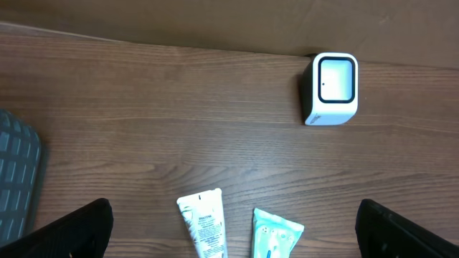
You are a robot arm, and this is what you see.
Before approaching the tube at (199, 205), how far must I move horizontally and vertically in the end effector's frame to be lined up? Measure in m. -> 0.050 m left / 0.209 m down
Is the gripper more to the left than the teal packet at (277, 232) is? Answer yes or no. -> yes
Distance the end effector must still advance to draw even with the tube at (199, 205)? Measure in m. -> 0.219 m
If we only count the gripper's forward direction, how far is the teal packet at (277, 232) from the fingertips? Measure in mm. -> 202 mm
